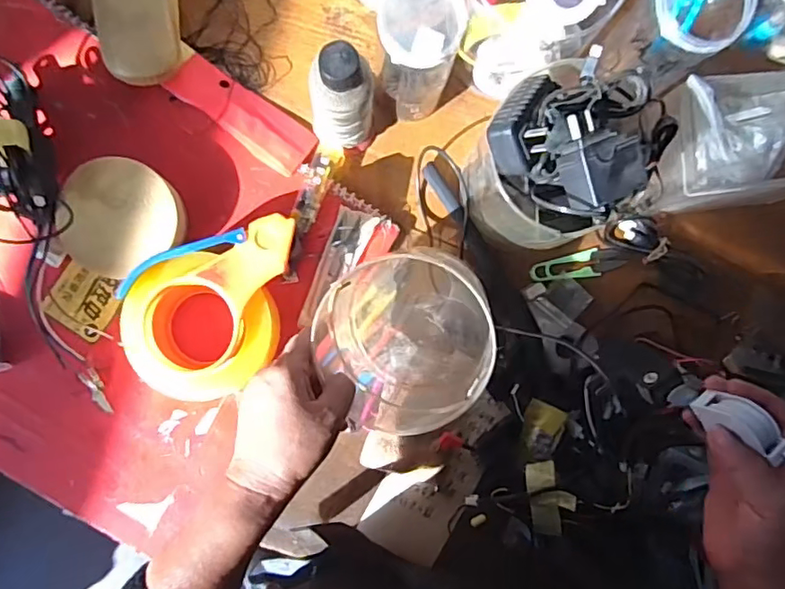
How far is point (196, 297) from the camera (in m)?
0.443
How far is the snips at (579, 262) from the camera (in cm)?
53.2
